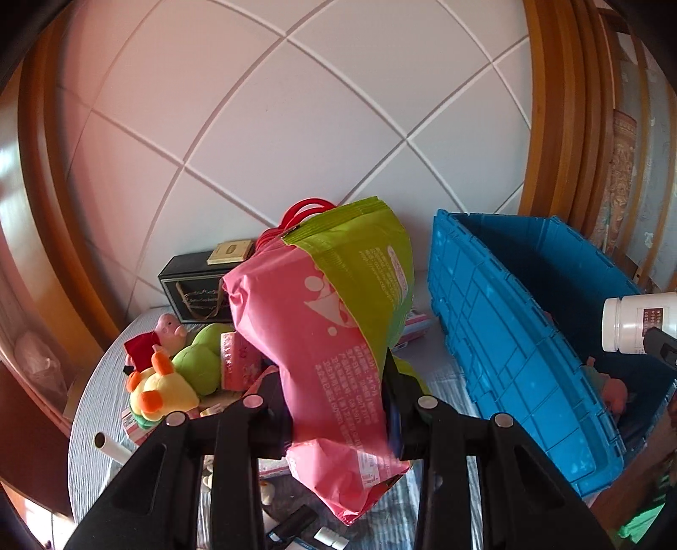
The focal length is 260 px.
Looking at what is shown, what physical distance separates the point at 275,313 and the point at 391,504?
17.74 inches

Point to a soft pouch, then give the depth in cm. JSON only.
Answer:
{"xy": [334, 338], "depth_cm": 8.1}

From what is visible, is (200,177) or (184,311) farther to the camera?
(184,311)

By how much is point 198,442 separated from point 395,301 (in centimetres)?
8.8

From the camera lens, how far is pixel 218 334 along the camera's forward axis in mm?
527

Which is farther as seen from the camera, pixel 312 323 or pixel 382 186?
pixel 382 186

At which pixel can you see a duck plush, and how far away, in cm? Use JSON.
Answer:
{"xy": [163, 391], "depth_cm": 32.5}

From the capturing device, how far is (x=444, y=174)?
67.4 cm

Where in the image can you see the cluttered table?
(88,406)

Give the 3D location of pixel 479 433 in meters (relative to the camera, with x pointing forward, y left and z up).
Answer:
(0.064, -0.045, -0.047)

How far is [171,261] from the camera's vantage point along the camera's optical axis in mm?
645

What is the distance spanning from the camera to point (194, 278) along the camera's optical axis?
59.4 cm

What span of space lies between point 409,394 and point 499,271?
13.18 inches

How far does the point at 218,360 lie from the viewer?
1.573ft

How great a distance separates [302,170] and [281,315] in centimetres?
62.7

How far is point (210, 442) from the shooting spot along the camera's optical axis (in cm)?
6.4

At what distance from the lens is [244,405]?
0.245ft

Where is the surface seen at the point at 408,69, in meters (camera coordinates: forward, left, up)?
(0.481, -0.182, 0.564)

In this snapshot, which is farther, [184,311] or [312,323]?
[184,311]

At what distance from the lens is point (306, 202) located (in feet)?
1.956

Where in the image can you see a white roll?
[110, 447]
